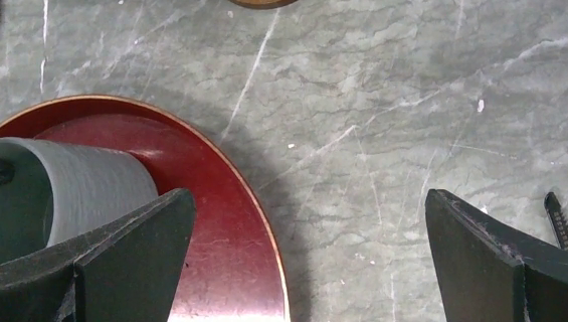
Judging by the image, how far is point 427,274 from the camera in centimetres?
27.8

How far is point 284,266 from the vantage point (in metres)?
0.279

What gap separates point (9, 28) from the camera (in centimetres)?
37.8

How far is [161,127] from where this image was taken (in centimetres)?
32.9

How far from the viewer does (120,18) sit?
348 millimetres

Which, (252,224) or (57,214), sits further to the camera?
(252,224)

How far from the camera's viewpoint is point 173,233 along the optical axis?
13.6cm

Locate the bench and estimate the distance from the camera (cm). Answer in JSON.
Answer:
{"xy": [495, 54], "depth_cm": 26.8}

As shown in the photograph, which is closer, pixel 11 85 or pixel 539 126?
pixel 539 126

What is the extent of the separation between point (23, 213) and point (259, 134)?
0.547ft

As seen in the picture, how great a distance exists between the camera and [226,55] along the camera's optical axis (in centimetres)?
32.2

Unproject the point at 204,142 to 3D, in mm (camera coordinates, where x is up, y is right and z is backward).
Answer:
(13, -52, -298)

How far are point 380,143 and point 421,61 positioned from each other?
6.1 cm

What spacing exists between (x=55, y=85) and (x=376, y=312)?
11.86 inches

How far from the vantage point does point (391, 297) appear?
0.284 meters

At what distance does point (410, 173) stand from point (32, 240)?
0.847ft

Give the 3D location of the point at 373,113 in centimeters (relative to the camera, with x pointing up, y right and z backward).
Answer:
(3.2, 6.1, -29.0)
